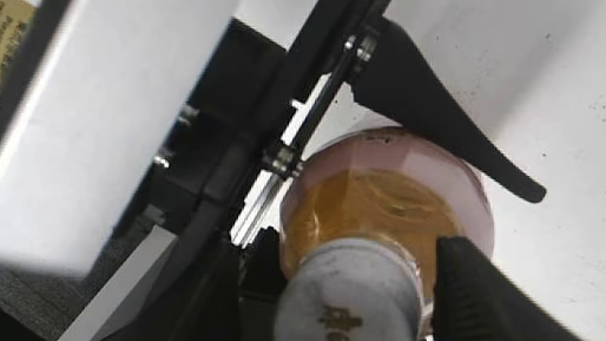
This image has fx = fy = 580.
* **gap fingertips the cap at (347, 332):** 0.4 inches.
